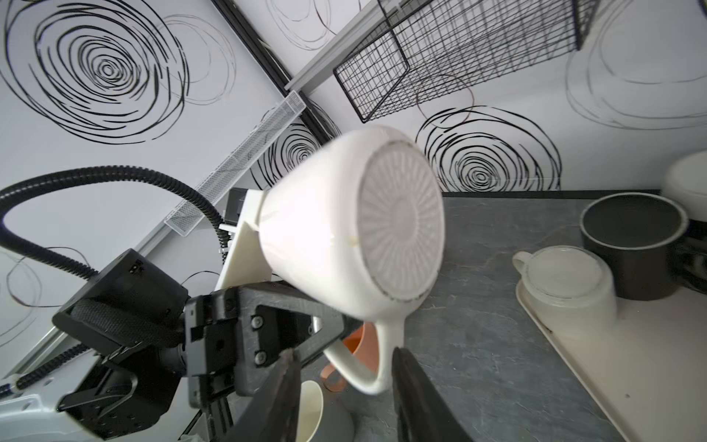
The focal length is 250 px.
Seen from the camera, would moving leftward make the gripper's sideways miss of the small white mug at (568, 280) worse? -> yes
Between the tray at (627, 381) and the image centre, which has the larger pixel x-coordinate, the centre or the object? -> the object
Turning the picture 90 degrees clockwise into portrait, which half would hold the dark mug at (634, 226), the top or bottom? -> bottom
